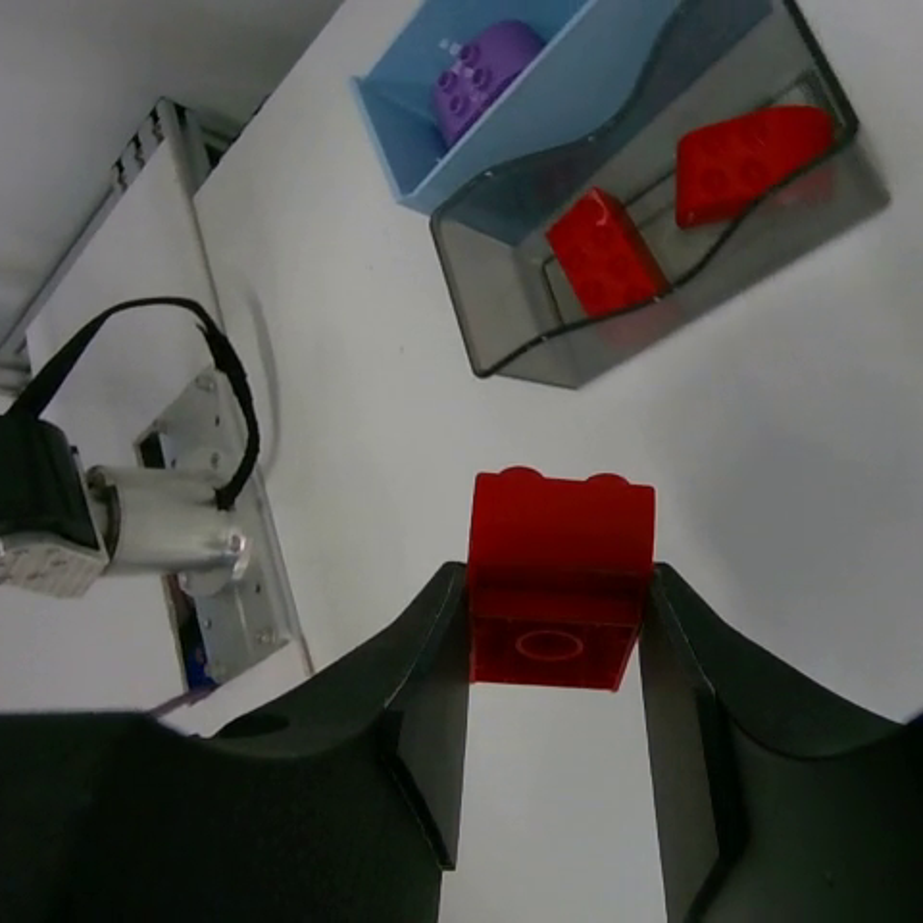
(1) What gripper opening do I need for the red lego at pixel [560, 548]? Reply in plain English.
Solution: The red lego at pixel [560, 548] has a width of 1.2 inches.
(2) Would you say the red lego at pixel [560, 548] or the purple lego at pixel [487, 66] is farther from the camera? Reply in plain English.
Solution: Between the red lego at pixel [560, 548] and the purple lego at pixel [487, 66], the object deeper in the scene is the purple lego.
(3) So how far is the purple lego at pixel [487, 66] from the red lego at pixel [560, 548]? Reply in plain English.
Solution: A straight line from the purple lego at pixel [487, 66] to the red lego at pixel [560, 548] would be 11.1 inches long.
